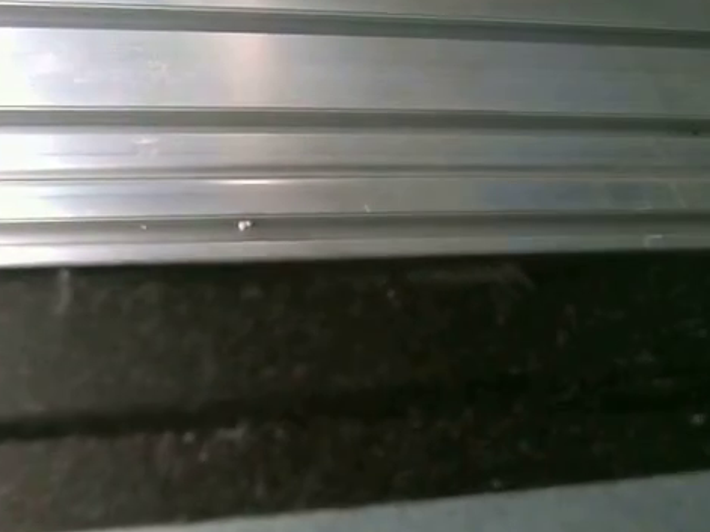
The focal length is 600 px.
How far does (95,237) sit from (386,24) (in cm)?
13.4

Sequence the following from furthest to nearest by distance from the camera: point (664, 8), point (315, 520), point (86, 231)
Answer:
1. point (664, 8)
2. point (86, 231)
3. point (315, 520)

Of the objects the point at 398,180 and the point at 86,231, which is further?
the point at 398,180

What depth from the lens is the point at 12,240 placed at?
0.193m

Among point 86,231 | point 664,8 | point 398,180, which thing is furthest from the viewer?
point 664,8

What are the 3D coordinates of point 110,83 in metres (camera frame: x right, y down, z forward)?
(-0.085, -0.064, 0.207)

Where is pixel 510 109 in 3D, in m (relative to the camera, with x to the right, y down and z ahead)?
(0.059, -0.060, 0.238)

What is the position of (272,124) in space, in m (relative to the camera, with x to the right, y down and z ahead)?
(-0.030, -0.051, 0.218)

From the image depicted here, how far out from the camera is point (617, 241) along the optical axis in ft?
0.780

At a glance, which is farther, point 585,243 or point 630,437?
point 585,243

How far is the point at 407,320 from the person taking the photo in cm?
3.2

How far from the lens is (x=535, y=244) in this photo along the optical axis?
230 mm

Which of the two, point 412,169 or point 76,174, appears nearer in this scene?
point 76,174

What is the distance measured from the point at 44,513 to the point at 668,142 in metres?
0.271

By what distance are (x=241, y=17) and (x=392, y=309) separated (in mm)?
216

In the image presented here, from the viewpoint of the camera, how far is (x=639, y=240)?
24.0cm

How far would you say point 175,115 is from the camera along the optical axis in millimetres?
211

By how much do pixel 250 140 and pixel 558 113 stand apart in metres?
0.120

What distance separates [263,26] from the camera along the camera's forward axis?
22.4cm

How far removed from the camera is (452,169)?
22.9 centimetres

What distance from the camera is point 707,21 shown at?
0.868 ft

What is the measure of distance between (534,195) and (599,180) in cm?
2.9
